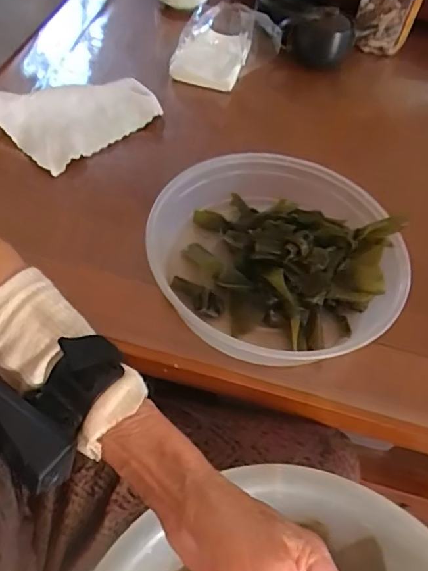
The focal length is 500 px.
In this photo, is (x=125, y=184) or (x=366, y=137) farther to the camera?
(x=366, y=137)

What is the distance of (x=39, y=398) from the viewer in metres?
0.315

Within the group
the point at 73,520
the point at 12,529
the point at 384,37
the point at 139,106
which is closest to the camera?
the point at 12,529

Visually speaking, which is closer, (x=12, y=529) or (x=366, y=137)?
(x=12, y=529)

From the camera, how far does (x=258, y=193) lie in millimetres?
567

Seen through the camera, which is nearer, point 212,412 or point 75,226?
point 212,412

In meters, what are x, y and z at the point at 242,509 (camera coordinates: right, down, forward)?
(0.016, 0.124, 0.286)

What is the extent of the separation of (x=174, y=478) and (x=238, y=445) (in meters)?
0.154

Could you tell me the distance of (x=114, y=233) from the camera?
54.1cm

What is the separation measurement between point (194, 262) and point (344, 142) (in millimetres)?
614

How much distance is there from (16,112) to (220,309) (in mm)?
355

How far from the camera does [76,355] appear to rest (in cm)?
30.9

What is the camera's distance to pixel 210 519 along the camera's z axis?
0.281m

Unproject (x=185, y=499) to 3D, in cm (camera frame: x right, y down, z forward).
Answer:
(-1.7, 12.1, 28.9)

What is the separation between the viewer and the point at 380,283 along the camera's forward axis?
0.499m

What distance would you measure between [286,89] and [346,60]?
11.1 cm

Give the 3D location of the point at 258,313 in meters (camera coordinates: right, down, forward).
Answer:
(0.041, 0.026, 0.478)

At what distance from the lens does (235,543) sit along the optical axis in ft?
0.894

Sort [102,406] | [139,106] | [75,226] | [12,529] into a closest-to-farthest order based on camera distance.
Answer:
[102,406] → [12,529] → [75,226] → [139,106]

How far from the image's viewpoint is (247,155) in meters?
0.540

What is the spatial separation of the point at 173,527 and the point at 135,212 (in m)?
0.344

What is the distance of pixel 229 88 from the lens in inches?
27.13

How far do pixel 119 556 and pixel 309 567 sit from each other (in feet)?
0.521
